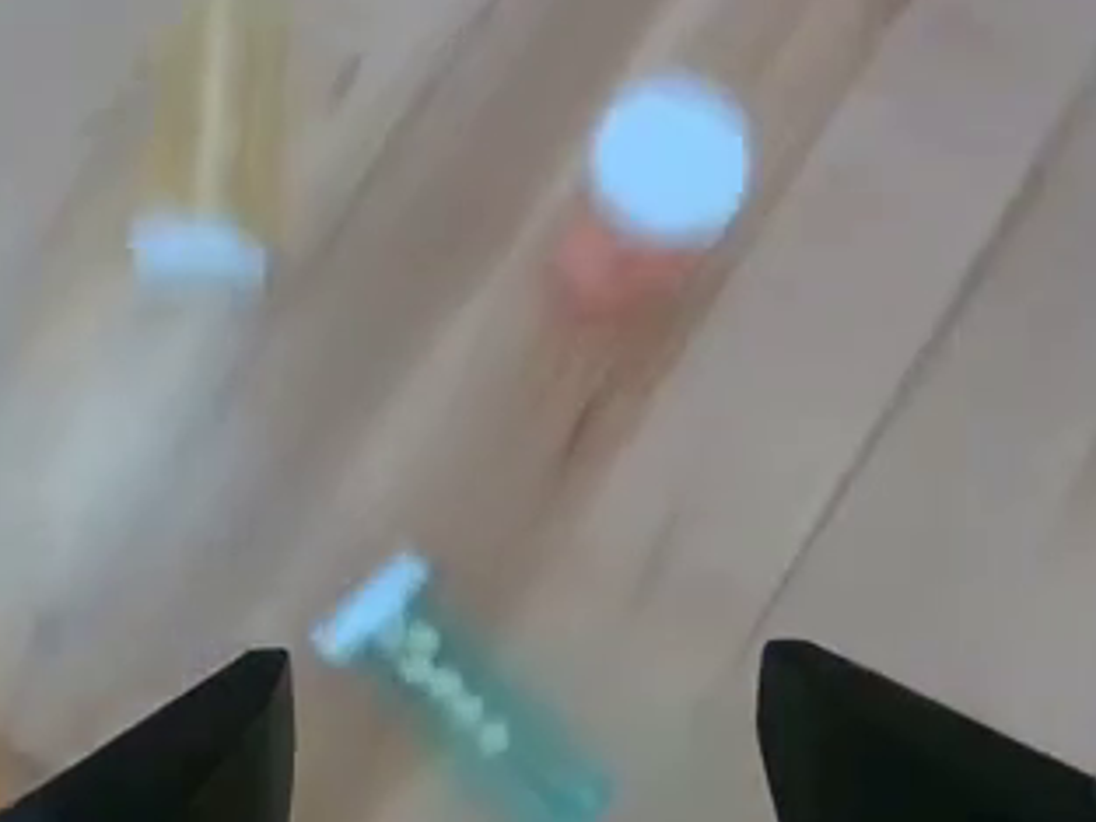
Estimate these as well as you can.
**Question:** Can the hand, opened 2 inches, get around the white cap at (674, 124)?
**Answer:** Yep

